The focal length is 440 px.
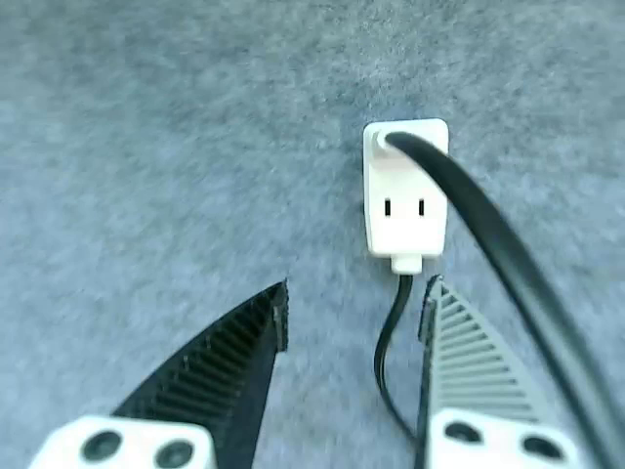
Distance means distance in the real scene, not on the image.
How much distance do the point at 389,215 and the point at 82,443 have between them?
0.378ft

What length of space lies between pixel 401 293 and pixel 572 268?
0.201 ft

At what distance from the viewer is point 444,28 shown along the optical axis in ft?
0.522

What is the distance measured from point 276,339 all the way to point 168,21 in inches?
5.96

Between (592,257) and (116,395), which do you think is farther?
(116,395)

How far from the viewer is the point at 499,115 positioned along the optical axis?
0.159 metres

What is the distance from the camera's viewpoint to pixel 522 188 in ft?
0.527

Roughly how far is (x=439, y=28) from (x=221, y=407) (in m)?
0.145

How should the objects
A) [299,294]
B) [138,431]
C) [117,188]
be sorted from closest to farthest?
[138,431] → [299,294] → [117,188]

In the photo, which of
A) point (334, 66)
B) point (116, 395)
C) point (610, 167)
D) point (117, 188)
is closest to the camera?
point (610, 167)

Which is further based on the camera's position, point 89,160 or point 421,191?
point 89,160

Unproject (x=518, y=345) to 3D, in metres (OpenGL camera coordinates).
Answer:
(0.079, -0.042, -0.171)

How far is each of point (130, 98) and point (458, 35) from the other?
0.147m

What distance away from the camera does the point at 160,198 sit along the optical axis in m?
0.213

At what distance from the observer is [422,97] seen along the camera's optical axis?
166mm

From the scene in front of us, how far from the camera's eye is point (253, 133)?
191 millimetres

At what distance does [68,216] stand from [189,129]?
8.8 cm

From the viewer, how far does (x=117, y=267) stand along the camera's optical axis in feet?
0.751

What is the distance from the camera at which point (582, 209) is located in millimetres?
155

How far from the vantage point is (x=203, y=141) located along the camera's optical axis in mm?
200

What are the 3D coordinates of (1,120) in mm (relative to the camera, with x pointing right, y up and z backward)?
(-166, 62, -236)

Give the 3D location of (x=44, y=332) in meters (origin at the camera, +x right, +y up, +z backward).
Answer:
(-0.155, -0.056, -0.256)

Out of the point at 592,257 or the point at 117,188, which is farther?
the point at 117,188
